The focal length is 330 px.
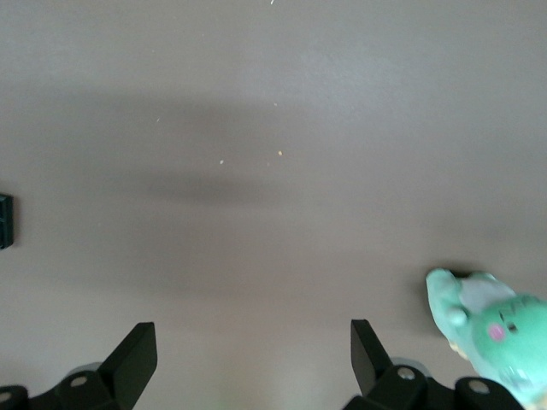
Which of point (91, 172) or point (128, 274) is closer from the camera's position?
point (91, 172)

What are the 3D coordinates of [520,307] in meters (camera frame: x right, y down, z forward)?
(0.270, 0.112, 0.360)

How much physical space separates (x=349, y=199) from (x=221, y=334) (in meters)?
0.301

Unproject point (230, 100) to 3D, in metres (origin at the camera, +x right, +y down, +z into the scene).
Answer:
(-0.058, -0.136, 0.423)

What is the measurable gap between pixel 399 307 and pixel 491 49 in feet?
1.236

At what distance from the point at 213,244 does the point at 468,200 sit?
0.370 metres

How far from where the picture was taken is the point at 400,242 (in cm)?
48.4

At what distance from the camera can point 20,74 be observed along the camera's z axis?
41.6cm

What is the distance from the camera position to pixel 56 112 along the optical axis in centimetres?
43.0

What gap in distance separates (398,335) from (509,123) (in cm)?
35.3

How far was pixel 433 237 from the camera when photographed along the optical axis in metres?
0.481

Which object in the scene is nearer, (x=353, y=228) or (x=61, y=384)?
(x=61, y=384)

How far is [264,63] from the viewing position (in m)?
0.408

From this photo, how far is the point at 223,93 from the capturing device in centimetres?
42.1

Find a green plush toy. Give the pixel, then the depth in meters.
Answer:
(495, 331), 0.365 meters

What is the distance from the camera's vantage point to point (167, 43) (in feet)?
1.321

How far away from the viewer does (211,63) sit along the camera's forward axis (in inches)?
16.11

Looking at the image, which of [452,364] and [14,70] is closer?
[14,70]
